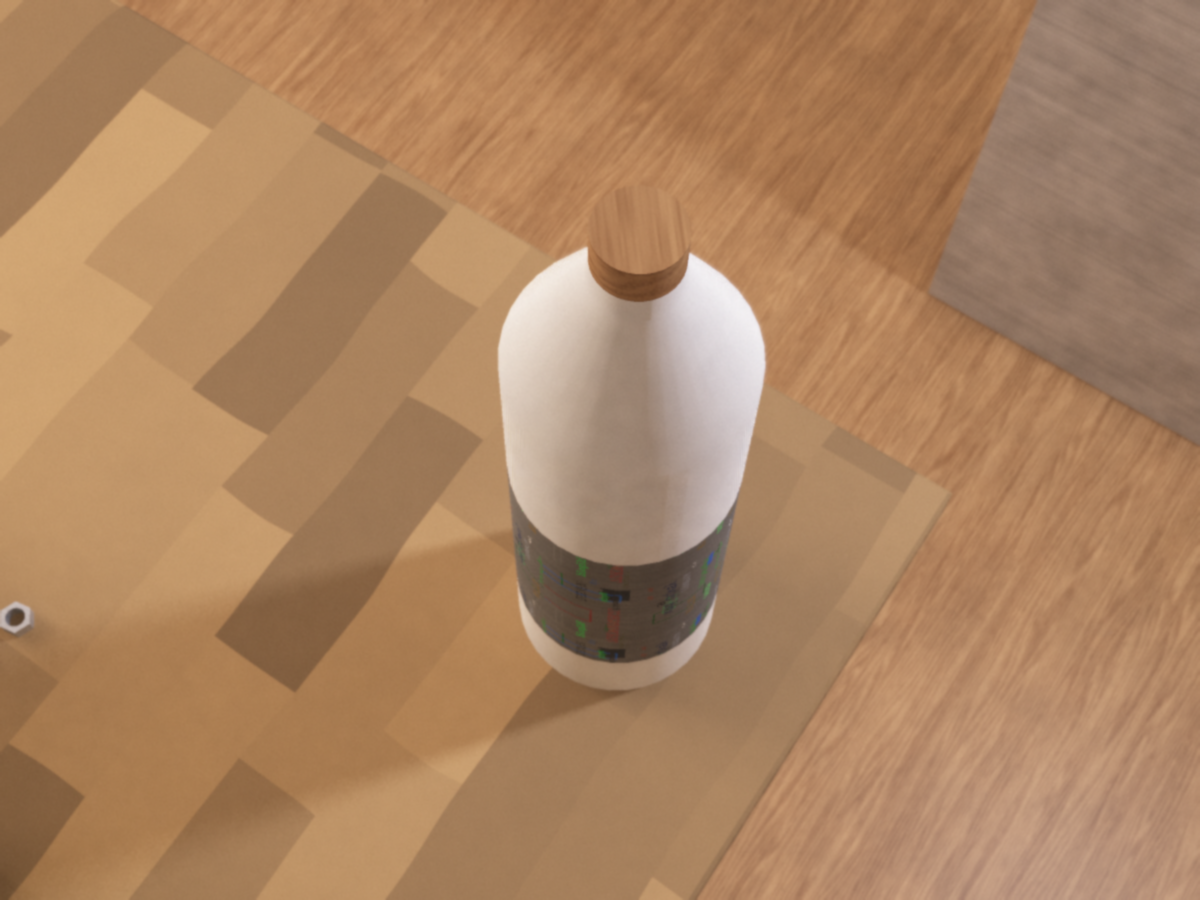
How much distance lies between the nut at column 10, row 613 and the bottle at column 626, row 442, point to point, in millimeters?
363
Give me the range from the camera to the bottle at column 626, row 442. (Unit: millimeters)
533
If you measured straight from the spot at pixel column 759, row 736 to the spot at pixel column 63, row 807 with a ruler, what would you get, in millimeters?
301
Depth of the nut at column 10, row 613 from the viewer, in millimeters?
760
What distance separates the spot at pixel column 1116, row 214 from the camera, in millimeters?
1620
